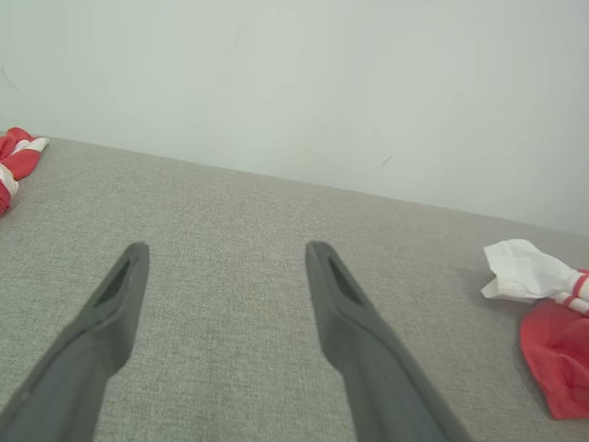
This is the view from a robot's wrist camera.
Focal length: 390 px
Who is nearer to the camera, point (x=527, y=212) or point (x=491, y=230)?
point (x=491, y=230)
Who is nearer to the camera, point (x=52, y=199) or point (x=50, y=235)?
point (x=50, y=235)
Who is nearer to the camera, point (x=108, y=416) or point (x=501, y=366)?
point (x=108, y=416)
Measure point (x=139, y=0) to point (x=501, y=366), straight line. Roughly is fine.
56 cm
Guess how far point (x=139, y=0) is from the lens. Roughly is fine.
49 cm
How far is point (x=52, y=199) to point (x=491, y=230)? Roughly is fine.
46 cm
